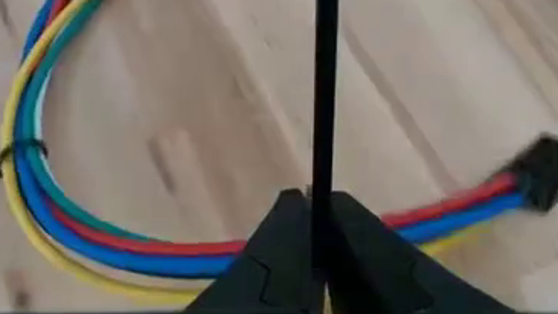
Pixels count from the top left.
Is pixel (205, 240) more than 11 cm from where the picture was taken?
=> yep
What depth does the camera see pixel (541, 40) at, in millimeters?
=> It's 235 mm away.
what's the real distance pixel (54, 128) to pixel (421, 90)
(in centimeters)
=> approx 17.1 cm
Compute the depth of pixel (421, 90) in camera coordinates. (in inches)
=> It's 8.9 in away.
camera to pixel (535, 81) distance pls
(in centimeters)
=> It's about 22.6 cm away.
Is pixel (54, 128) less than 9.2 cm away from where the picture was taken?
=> nope
